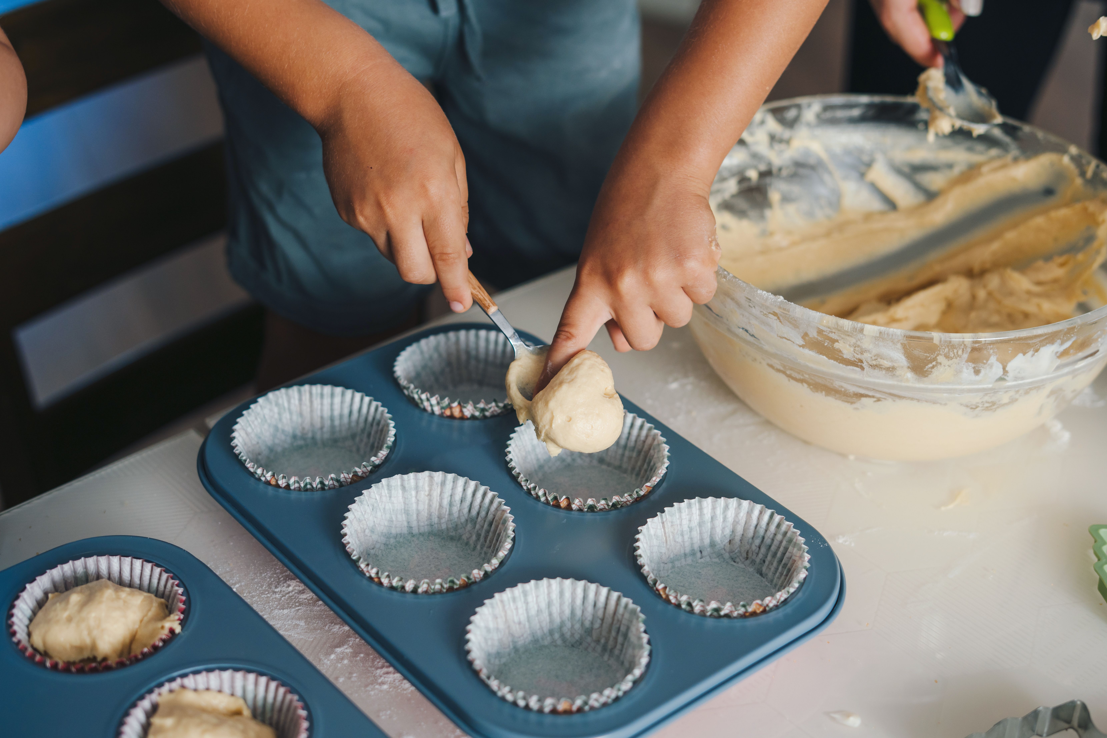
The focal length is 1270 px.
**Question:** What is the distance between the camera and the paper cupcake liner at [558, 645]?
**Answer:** ~49.2 centimeters

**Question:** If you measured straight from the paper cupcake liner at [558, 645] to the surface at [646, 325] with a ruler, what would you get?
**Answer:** ~13.3 centimeters

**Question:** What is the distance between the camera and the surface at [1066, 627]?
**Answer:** ~50.3 centimeters

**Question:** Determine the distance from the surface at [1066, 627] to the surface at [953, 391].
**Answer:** ~10.3 centimeters

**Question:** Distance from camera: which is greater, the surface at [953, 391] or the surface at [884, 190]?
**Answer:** The surface at [884, 190]

